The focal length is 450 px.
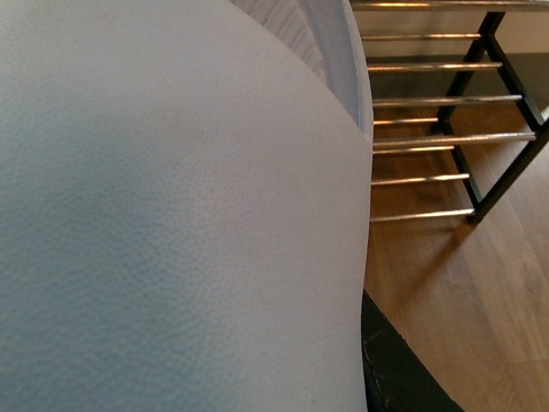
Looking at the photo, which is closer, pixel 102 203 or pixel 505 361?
pixel 102 203

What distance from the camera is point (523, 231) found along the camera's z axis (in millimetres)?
670

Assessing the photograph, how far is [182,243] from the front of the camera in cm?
6.2

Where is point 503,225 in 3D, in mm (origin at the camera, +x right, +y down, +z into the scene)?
(349, 30, 673)

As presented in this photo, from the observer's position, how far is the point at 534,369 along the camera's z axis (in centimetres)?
57.6

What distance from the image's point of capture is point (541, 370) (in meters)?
0.57

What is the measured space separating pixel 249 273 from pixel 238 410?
1.8 cm

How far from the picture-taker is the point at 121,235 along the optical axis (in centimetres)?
6.2

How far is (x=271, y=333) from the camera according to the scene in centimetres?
6.4

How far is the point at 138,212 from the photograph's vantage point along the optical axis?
6.3 centimetres

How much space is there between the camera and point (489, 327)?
598mm

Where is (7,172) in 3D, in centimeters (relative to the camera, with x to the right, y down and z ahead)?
(-3.7, -0.5, 6.3)

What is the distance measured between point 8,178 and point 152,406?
3.6cm

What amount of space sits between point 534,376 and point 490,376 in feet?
0.19

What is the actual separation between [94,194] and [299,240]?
3.0 cm

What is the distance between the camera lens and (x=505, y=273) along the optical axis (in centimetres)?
63.5

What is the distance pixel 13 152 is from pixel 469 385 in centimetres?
61.9

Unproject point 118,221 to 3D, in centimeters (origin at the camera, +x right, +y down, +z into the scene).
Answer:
(-2.1, 0.2, 6.3)

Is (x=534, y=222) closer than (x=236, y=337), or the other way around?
(x=236, y=337)

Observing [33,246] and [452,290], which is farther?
[452,290]

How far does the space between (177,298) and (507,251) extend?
69.3cm
